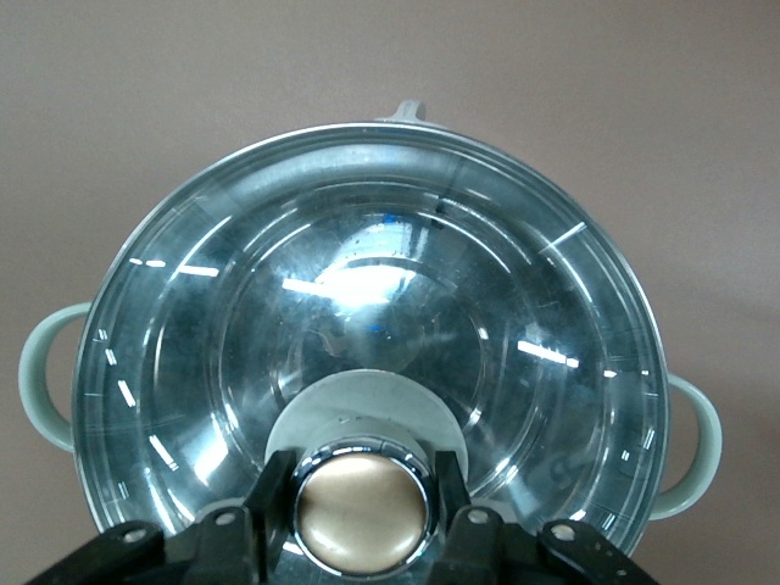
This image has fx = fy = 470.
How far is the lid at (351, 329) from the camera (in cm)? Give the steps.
True span ≈ 22.4 cm
Edge pixels: (87, 320), (659, 341)
Span in pixels = √((659 - 87)² + (341 - 320)²) = 572 px
Distance = focal length · true span / span in pixels = 470 · 22.4 / 572 = 18.4 cm
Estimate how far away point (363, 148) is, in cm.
17.6
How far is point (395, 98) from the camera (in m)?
0.304
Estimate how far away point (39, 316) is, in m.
0.324
